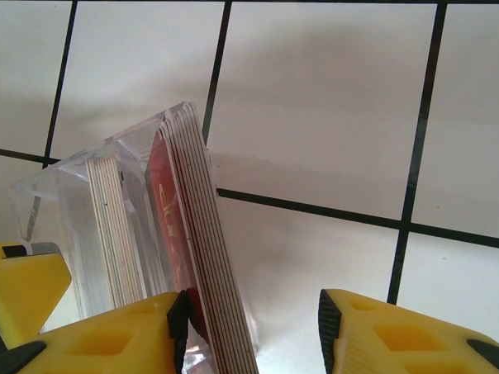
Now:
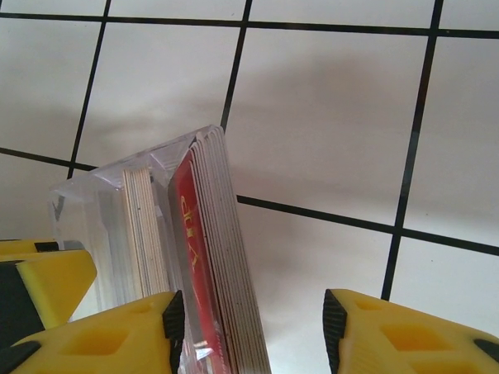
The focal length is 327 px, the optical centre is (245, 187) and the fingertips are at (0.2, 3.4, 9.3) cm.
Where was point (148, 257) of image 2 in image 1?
[118, 259]
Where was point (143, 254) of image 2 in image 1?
[112, 256]
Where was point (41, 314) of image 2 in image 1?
[2, 332]
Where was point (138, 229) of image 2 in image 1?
[106, 227]
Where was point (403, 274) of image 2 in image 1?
[412, 273]
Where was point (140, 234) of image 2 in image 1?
[109, 234]
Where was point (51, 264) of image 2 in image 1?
[15, 272]
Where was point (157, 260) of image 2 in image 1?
[129, 263]
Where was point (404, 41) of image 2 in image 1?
[410, 10]
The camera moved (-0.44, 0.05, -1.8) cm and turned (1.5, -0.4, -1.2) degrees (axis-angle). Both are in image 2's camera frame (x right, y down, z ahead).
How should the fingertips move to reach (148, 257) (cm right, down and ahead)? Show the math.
Same point in image 1: (118, 259)
Lens distortion: small
Corrected for the turn = (118, 259) rotated by (-1.5, 0.4, 1.2) degrees = (118, 265)
Disparity in x = 118 − 148 = -30 px
Pixels from centre = 118 − 245 = -127 px
Depth = (focal length × move right − pixels from centre × move ahead) / disparity = (327 × (-0.44) − (-127) × (-1.8)) / (-30) = (-143.88 − 228.6) / (-30) = -372.48 / (-30) = 12.4 cm
Right of the camera = (x − centre x) × depth / focal length = (148 − 245) × 12.4 / 327 = -3.7 cm
Down from the camera = (y − centre y) × depth / focal length = (257 − 187) × 12.4 / 327 = 2.7 cm
From the fingertips = (right, down, depth) − fingertips = (-3.7, 2.7, 12.4) − (0.2, 3.4, 9.3) = (-3.9, -0.7, 3.1) cm
Would closing now pinch that exact spot? no
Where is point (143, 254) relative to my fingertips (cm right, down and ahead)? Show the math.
Same point in image 1: (112, 256)
Lens distortion: small
Corrected for the turn = (112, 256) rotated by (-1.5, 0.4, 1.2) degrees = (112, 262)
Disparity in x = 112 − 143 = -31 px
Pixels from centre = 112 − 245 = -133 px
Depth = (focal length × move right − pixels from centre × move ahead) / disparity = (327 × (-0.44) − (-133) × (-1.8)) / (-31) = (-143.88 − 239.4) / (-31) = -383.28 / (-31) = 12.4 cm
Right of the camera = (x − centre x) × depth / focal length = (143 − 245) × 12.4 / 327 = -3.9 cm
Down from the camera = (y − centre y) × depth / focal length = (254 − 187) × 12.4 / 327 = 2.5 cm
From the fingertips = (right, down, depth) − fingertips = (-3.9, 2.5, 12.4) − (0.2, 3.4, 9.3) = (-4.1, -0.9, 3.1) cm
Would closing now pinch that exact spot? no
